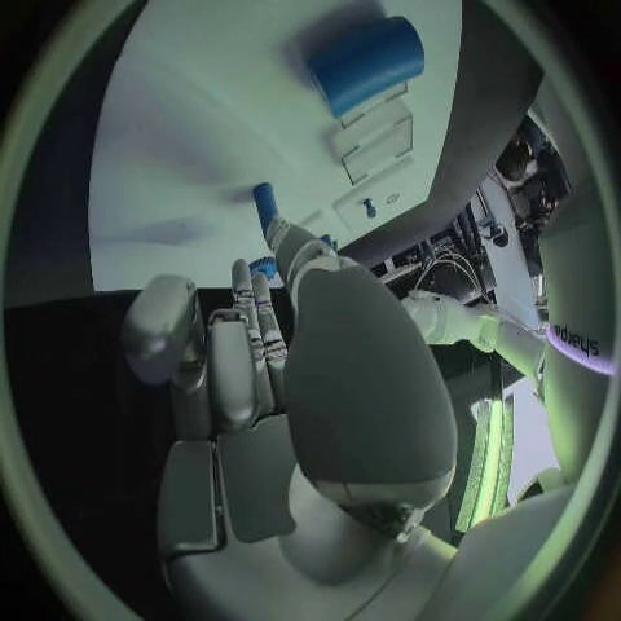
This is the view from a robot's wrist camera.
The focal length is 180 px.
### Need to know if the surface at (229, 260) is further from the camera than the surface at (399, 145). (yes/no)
yes

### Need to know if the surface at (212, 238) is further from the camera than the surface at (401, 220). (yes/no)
no

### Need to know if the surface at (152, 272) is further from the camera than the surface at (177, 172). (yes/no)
yes

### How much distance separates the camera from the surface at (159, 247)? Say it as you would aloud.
thirteen centimetres

